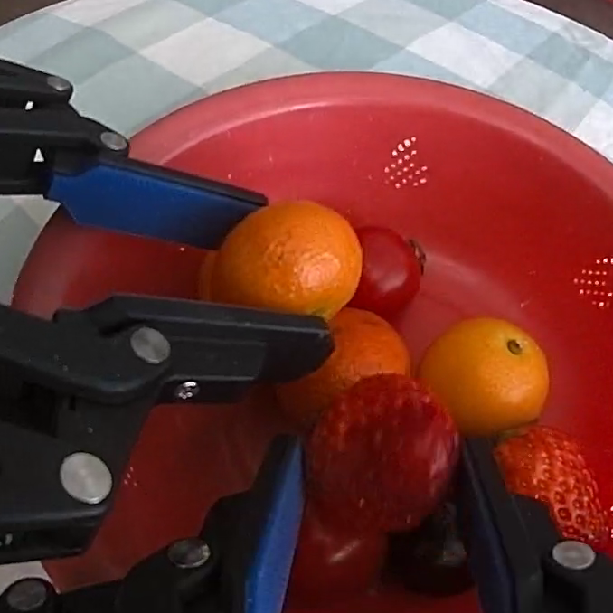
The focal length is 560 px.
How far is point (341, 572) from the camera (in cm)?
12.1
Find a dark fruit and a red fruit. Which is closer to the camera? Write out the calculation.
Dark fruit: at (429, 559), depth ≈ 13.1 cm
Red fruit: at (383, 448), depth ≈ 10.5 cm
Comparison: 10.5 < 13.1
Closer: red fruit
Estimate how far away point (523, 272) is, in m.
0.196
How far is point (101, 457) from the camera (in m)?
0.071
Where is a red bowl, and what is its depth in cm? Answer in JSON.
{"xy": [534, 232], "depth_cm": 19.0}
